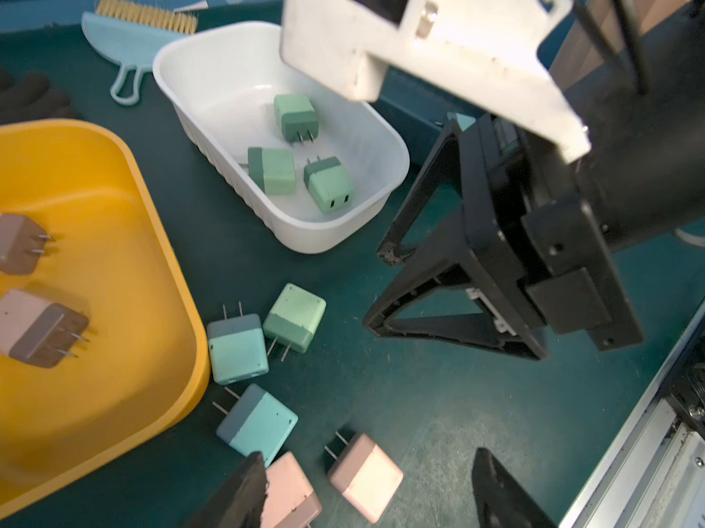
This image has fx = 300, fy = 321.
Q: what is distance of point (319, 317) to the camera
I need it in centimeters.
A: Approx. 25.5cm
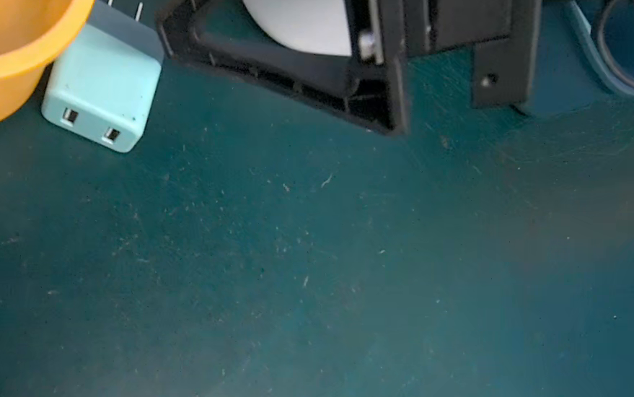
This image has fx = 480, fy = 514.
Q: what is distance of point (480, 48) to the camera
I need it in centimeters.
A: Approx. 13.3cm
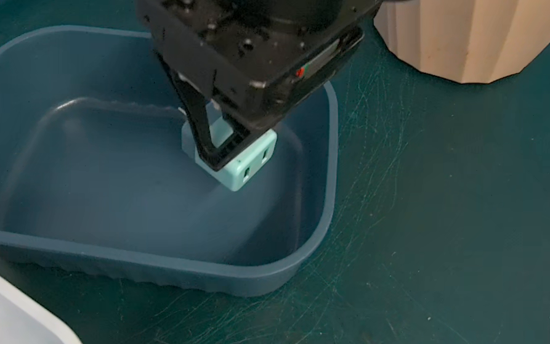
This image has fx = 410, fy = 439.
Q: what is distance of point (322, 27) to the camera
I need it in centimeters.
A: Approx. 15.4cm
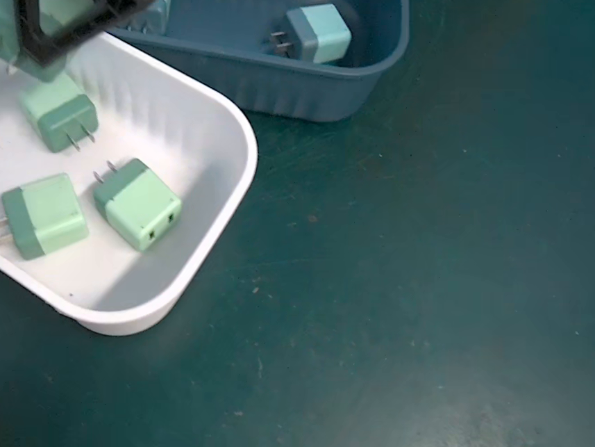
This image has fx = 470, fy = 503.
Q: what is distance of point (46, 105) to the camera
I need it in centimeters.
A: Approx. 29.4cm
